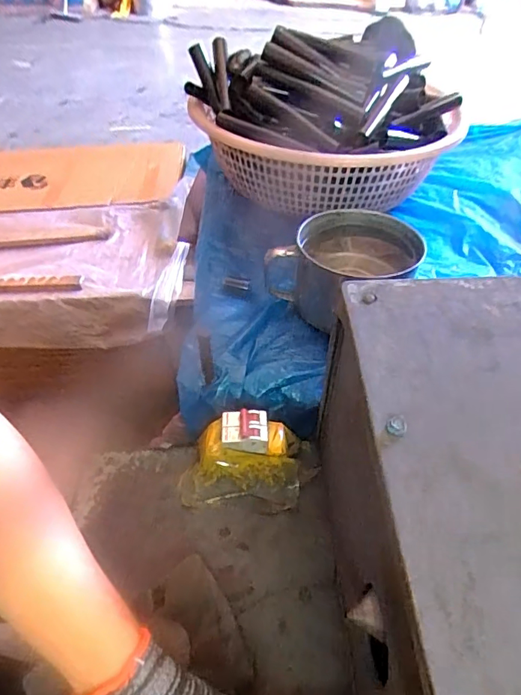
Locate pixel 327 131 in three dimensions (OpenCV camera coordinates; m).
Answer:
(0.087, -0.278, 0.612)

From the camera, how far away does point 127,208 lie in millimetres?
1445

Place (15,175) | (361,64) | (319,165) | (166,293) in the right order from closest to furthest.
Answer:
(319,165), (361,64), (166,293), (15,175)

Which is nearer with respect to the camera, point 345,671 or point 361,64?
point 345,671

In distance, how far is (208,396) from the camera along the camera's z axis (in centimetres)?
47.8

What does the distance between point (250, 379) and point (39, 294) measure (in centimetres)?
92.0

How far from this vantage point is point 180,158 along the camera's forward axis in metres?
1.560

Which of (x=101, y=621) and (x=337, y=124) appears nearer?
(x=101, y=621)

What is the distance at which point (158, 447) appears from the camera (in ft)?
1.643

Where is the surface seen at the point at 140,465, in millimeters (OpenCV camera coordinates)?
(-130, 129, 494)

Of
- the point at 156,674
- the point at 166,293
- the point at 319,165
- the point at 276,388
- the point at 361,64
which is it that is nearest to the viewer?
the point at 156,674

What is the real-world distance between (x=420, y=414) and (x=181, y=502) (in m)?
0.292

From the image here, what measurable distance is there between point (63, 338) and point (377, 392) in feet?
3.736

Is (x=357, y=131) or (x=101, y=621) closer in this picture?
(x=101, y=621)

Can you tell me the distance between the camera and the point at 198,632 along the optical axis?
0.342 meters

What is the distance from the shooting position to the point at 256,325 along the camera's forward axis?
0.534m

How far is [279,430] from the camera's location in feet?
1.544

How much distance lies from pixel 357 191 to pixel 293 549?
469mm

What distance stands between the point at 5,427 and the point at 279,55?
0.550 m

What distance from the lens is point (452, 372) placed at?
0.924 feet

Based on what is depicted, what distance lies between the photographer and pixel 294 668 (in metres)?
0.362

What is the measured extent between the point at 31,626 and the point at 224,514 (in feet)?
0.690

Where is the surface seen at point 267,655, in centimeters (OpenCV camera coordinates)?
(0.6, 26.1, 37.0)
